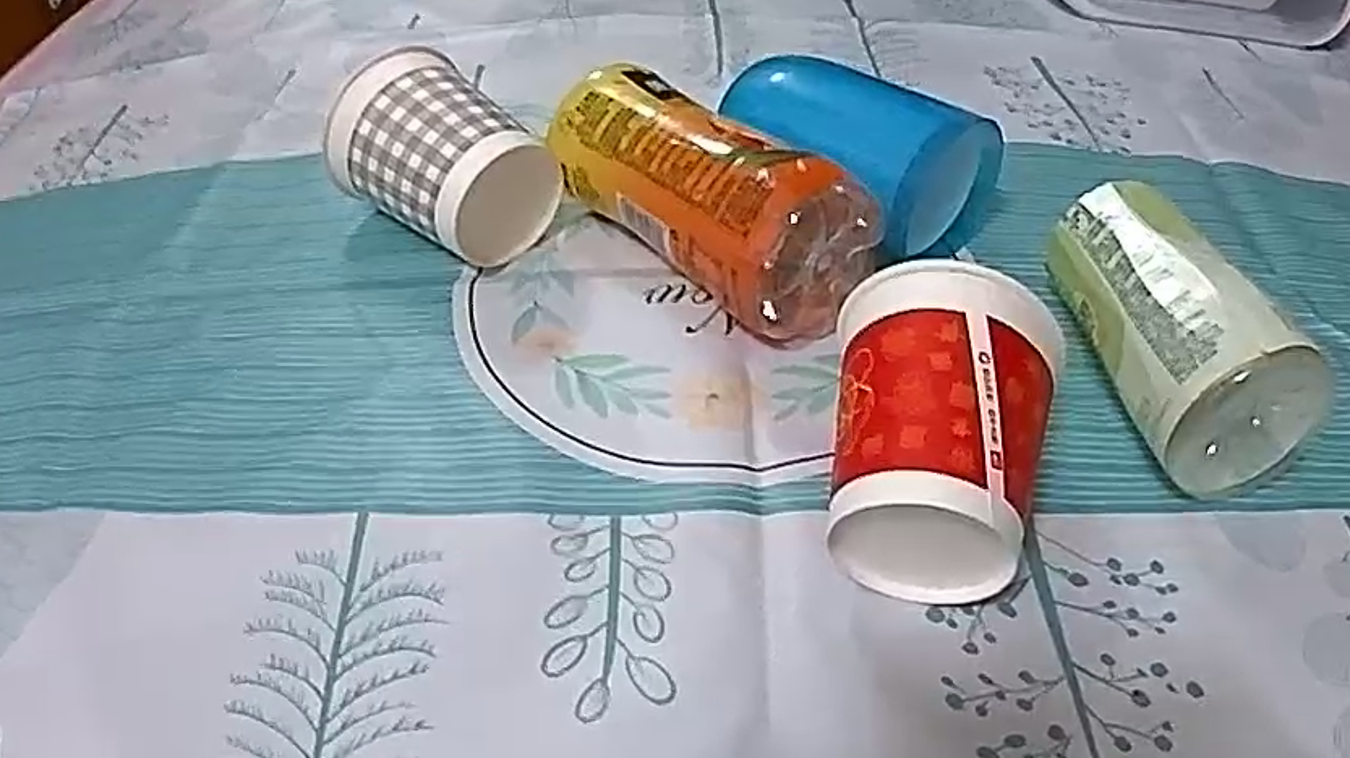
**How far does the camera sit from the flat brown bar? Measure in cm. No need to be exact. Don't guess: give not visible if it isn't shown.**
not visible

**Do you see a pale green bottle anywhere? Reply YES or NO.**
YES.

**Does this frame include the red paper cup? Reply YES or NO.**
YES.

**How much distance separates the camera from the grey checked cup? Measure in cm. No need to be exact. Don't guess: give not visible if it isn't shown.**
34 cm.

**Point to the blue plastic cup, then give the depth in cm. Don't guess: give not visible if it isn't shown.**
(871,153), 34 cm

